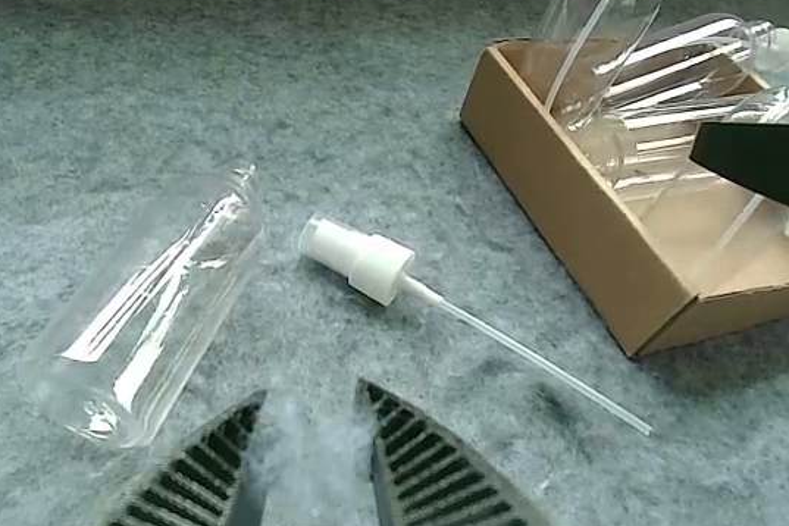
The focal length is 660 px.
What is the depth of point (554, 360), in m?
0.254
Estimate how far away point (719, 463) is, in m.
0.240
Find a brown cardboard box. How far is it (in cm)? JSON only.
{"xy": [648, 306], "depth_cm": 25.0}
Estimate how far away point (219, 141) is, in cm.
29.2
